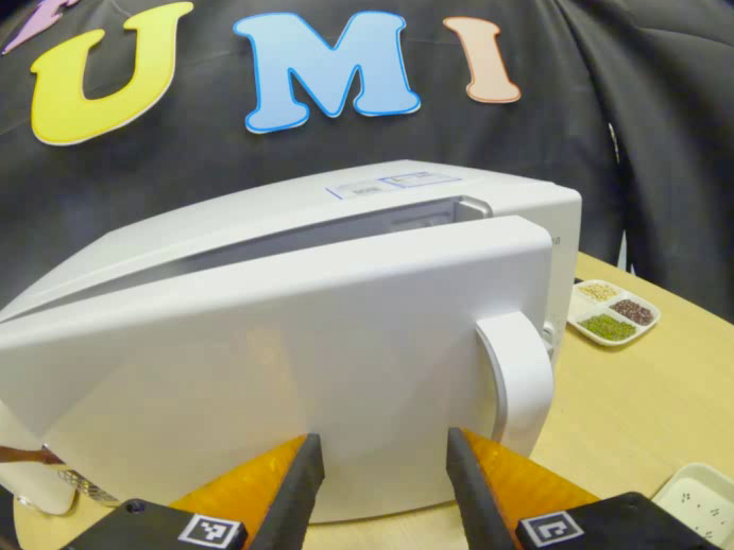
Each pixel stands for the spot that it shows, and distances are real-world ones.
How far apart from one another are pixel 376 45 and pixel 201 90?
0.370 m

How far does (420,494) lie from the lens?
0.181m

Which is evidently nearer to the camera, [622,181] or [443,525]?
[443,525]

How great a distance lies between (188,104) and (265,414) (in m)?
0.602

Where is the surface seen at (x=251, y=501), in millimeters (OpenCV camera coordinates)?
(-39, 81, 81)

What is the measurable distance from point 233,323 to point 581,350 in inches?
17.79

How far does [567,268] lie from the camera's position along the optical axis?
204 mm

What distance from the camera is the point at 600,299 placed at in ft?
1.532

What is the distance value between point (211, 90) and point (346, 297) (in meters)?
0.598

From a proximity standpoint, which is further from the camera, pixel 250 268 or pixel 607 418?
pixel 607 418

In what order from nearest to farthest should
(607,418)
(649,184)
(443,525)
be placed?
(443,525) → (607,418) → (649,184)

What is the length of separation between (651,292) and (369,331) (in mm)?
639

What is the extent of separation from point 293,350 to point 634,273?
43.90 inches

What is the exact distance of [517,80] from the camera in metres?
0.675

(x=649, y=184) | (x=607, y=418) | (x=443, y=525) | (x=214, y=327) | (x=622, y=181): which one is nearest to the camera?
(x=214, y=327)

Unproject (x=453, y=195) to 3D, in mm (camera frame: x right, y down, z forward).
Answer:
(50, -53, 190)

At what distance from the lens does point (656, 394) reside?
0.275 metres

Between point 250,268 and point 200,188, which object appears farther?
point 200,188

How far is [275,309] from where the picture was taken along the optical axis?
0.378 ft

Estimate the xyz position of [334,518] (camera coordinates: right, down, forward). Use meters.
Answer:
(-0.027, 0.197, 0.183)

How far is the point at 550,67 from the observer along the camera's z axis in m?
0.677

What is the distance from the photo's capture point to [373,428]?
0.145 m

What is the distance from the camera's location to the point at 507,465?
0.097m
